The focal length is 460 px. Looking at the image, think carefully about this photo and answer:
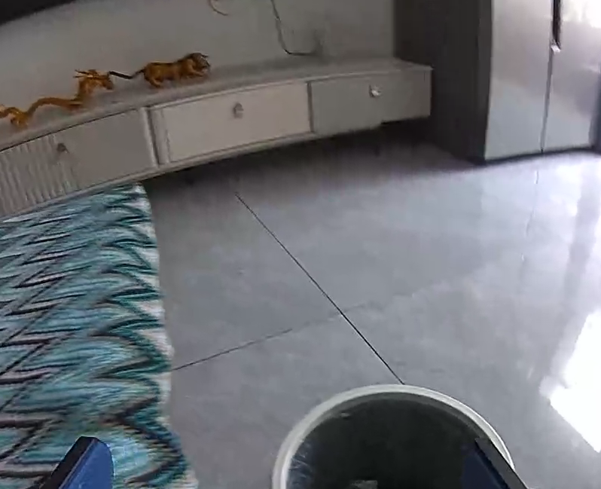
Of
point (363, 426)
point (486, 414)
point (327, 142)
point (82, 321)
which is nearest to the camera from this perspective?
point (82, 321)

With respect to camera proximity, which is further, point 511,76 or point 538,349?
point 511,76

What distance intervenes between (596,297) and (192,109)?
1412 millimetres

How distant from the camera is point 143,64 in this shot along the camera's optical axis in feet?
5.428

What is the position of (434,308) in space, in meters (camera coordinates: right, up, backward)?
(0.318, -0.145, -1.056)

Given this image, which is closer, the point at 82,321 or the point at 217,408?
the point at 82,321

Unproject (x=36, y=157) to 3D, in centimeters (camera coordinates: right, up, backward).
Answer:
(-88.7, 32.8, -138.3)

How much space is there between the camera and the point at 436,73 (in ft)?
6.219

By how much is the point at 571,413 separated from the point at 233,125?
55.57 inches

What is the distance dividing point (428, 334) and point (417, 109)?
1272 millimetres

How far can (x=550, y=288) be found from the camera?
1099mm

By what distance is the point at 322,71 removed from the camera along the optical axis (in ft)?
5.688

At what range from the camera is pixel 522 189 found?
165.7 cm

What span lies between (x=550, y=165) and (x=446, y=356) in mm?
1428

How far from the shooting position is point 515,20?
1.545 meters

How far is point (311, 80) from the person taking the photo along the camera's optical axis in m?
1.704

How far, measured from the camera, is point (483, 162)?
188.4 cm

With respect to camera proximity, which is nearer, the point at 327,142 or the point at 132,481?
the point at 132,481

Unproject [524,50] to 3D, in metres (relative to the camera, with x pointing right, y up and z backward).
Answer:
(0.905, 0.822, -1.626)

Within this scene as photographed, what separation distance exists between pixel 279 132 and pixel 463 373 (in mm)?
1186

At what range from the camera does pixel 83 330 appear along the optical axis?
30.2 cm

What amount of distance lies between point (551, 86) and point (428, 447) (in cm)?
186.6

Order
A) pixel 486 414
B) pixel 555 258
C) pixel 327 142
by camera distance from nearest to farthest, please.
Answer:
pixel 486 414 → pixel 555 258 → pixel 327 142
